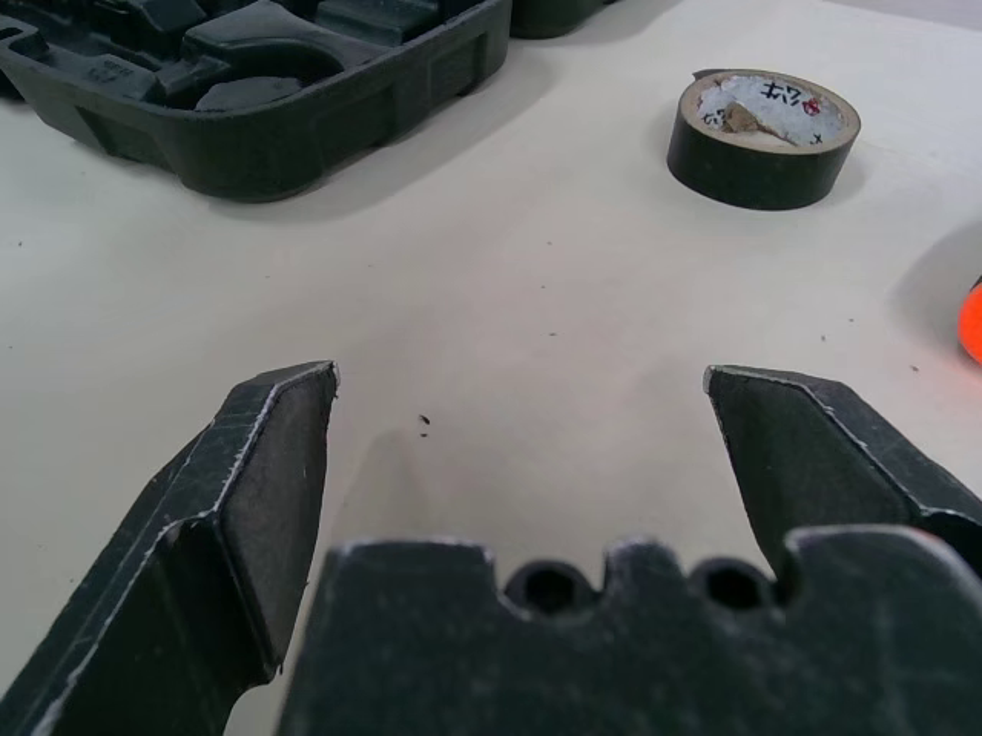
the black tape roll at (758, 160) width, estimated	48 mm.
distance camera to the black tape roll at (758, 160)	173 mm.
